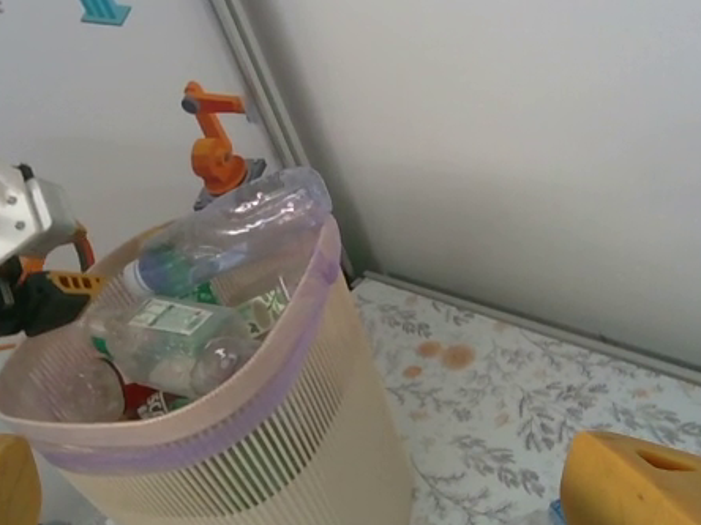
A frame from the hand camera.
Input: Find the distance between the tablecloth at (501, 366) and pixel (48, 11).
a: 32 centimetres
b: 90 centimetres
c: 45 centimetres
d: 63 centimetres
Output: d
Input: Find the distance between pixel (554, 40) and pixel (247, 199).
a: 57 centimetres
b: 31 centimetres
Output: b
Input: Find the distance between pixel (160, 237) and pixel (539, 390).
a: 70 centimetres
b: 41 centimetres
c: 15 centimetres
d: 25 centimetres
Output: b
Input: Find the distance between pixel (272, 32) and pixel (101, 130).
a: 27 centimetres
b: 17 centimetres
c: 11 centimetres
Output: a
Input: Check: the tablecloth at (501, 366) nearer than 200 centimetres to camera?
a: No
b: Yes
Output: b
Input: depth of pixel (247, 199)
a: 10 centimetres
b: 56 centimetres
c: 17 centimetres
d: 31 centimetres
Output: b
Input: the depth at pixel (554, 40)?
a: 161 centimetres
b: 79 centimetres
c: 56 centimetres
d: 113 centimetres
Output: c
